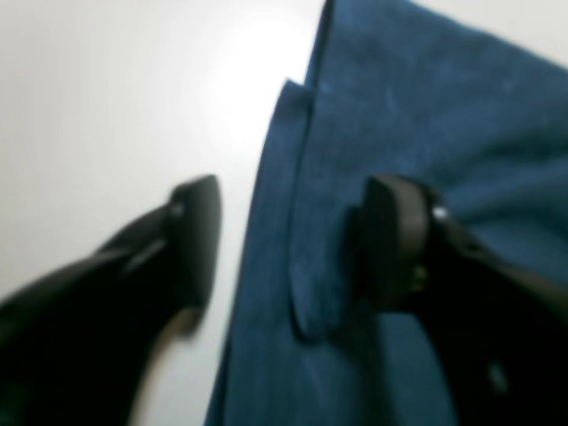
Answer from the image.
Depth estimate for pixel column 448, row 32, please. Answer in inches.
5 in
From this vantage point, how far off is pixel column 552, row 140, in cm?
13 cm
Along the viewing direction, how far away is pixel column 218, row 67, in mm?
142 mm
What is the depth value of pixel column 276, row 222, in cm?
12 cm
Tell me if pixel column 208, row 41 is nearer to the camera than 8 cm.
no
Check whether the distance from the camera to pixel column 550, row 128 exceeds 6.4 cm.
yes
